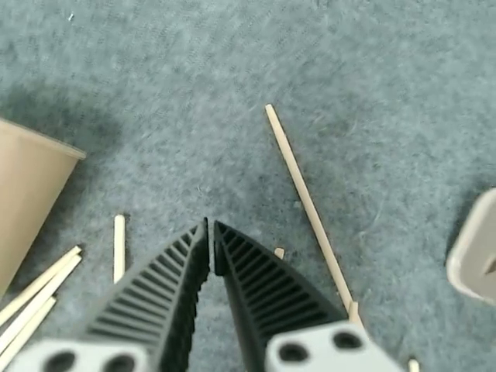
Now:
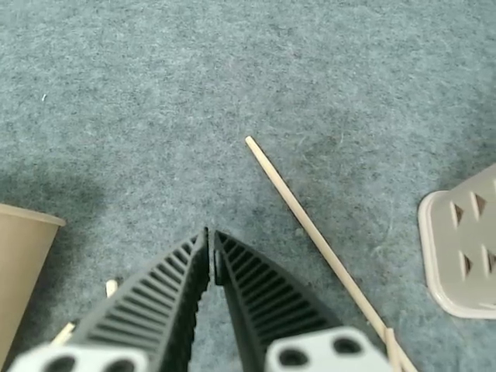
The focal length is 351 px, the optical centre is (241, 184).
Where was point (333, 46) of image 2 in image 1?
[368, 28]
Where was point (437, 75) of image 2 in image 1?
[456, 82]
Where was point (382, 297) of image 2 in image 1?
[354, 275]
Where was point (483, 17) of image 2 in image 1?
out of view
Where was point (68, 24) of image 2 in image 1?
out of view
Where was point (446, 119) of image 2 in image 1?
[452, 127]
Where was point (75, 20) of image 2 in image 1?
out of view
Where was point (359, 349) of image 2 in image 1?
on the gripper
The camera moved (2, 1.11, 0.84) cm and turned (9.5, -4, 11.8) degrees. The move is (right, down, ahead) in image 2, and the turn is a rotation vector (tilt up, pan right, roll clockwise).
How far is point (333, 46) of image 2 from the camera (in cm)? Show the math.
Match in image 1: (368, 28)
Lens distortion: small
Corrected for the turn = (368, 28) rotated by (-9.5, 4, -11.8) degrees = (359, 67)
Disparity in x = 359 - 333 = 26 px
Pixels from centre = 359 - 241 = 118 px
Depth = (focal length · move right - pixels from centre · move ahead) / disparity = (351 · 2 - 118 · 0.84) / 26 = (702 - 99.12) / 26 = 602.88 / 26 = 23.2 cm
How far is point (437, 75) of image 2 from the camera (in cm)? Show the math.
Match in image 1: (456, 82)
Lens distortion: small
Corrected for the turn = (456, 82) rotated by (-9.5, 4, -11.8) degrees = (461, 96)
Disparity in x = 461 - 437 = 24 px
Pixels from centre = 461 - 241 = 220 px
Depth = (focal length · move right - pixels from centre · move ahead) / disparity = (351 · 2 - 220 · 0.84) / 24 = (702 - 184.8) / 24 = 517.2 / 24 = 21.6 cm
